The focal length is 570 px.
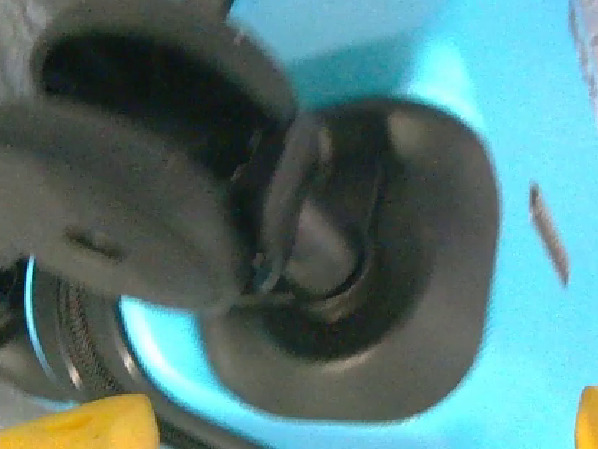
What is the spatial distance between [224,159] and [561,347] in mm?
158

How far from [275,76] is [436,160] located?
0.052 meters

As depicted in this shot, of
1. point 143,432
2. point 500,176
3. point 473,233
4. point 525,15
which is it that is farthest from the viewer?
point 525,15

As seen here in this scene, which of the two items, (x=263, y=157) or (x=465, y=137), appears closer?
(x=263, y=157)

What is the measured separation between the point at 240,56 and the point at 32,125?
1.46 inches

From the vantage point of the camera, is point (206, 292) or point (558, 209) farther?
point (558, 209)

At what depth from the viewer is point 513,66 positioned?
0.188 meters

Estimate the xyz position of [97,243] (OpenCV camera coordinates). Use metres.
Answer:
(-0.036, 0.003, 0.106)

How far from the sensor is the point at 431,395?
0.450ft

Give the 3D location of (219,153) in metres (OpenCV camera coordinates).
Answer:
(-0.015, -0.014, 0.113)

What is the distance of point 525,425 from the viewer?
0.181 meters

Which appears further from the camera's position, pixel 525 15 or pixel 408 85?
pixel 525 15

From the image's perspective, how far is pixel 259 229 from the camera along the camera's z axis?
103mm

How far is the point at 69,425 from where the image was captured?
0.083 metres

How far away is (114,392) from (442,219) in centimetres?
10.4

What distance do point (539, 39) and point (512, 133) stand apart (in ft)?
0.244

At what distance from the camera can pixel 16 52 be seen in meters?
0.289

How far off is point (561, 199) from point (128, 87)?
185 mm

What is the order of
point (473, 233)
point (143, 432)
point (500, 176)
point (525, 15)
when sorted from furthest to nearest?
point (525, 15) → point (500, 176) → point (473, 233) → point (143, 432)

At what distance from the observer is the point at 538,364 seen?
0.182 meters

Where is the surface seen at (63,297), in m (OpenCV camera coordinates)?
(-0.065, 0.020, 0.165)

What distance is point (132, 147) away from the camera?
0.296 ft

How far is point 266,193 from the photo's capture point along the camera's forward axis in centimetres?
10.3
